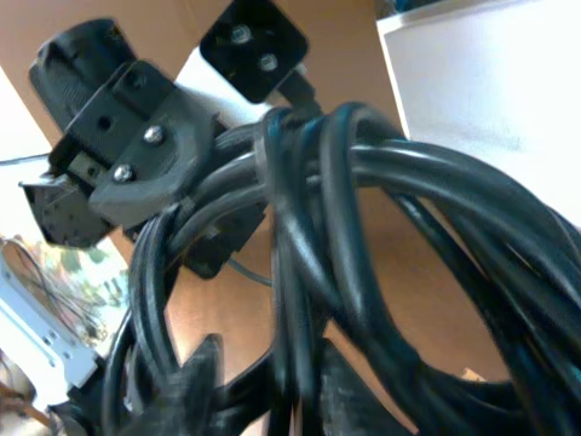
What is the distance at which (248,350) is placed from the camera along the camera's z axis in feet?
2.238

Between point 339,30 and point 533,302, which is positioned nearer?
point 533,302

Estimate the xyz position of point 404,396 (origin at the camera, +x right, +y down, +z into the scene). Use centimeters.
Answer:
(2.3, 3.6, 8.1)

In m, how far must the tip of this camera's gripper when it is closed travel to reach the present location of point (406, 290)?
0.623

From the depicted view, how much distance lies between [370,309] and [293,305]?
0.018m

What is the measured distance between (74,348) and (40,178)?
27.1 centimetres

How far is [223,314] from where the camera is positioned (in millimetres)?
809

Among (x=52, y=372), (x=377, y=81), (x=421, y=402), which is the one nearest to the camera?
(x=421, y=402)

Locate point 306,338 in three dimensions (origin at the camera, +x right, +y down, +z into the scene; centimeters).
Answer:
(0.3, 2.7, 8.7)

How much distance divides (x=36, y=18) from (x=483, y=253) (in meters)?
1.014

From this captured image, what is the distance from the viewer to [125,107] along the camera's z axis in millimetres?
176

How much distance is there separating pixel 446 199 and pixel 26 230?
1.066 ft

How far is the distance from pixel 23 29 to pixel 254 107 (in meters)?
0.888

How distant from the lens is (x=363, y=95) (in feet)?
3.392

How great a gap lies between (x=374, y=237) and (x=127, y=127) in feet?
2.401

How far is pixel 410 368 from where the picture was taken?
82 mm

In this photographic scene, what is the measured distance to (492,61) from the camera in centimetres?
68.8

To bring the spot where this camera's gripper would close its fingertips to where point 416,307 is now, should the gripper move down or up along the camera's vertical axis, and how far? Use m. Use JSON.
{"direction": "down", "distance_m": 0.107}

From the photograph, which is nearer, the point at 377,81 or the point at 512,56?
the point at 512,56

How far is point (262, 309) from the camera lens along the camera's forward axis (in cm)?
77.3

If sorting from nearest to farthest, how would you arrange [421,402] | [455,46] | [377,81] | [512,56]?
[421,402]
[512,56]
[455,46]
[377,81]

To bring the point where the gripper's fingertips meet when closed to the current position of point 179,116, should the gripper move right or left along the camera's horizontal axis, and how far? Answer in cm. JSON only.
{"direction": "left", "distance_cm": 4.2}

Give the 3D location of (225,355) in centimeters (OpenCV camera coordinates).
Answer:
(-11.6, 24.3, 69.3)

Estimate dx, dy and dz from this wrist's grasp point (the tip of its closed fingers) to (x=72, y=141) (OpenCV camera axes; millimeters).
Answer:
(-97, -70, 83)

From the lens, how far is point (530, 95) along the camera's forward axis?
64.2 centimetres

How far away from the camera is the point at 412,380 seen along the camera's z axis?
82 mm
